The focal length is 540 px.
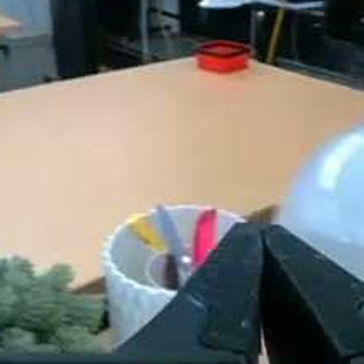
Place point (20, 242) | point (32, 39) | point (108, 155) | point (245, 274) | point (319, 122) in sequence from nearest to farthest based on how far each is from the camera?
1. point (245, 274)
2. point (20, 242)
3. point (108, 155)
4. point (319, 122)
5. point (32, 39)

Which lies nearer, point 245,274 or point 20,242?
point 245,274

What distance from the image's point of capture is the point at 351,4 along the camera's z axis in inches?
8.01

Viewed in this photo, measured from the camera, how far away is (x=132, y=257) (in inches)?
16.97

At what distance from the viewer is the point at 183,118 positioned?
1054mm

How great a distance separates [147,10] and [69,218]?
3778 mm

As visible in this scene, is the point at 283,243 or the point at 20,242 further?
the point at 20,242

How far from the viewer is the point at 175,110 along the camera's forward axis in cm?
109.8

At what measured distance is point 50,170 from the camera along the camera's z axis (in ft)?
2.74

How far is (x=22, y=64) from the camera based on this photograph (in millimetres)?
3598

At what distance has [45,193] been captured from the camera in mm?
765

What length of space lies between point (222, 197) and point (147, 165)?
0.15 meters

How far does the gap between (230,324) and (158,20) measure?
4.48 m

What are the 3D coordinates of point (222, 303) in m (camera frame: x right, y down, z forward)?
(0.005, 0.016, 0.070)

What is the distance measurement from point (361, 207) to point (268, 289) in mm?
30

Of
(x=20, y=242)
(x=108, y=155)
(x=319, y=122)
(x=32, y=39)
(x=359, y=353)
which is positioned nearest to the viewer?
(x=359, y=353)

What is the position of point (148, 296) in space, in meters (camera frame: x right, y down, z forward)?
(-0.022, 0.077, 0.368)

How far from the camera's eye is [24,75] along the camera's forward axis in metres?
3.59

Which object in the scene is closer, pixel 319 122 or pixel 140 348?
pixel 140 348

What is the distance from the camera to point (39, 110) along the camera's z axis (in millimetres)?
1101

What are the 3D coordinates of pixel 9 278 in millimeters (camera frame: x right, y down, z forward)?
(-113, 63, 359)

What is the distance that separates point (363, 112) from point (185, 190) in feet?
1.72

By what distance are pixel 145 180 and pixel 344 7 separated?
2.010 ft
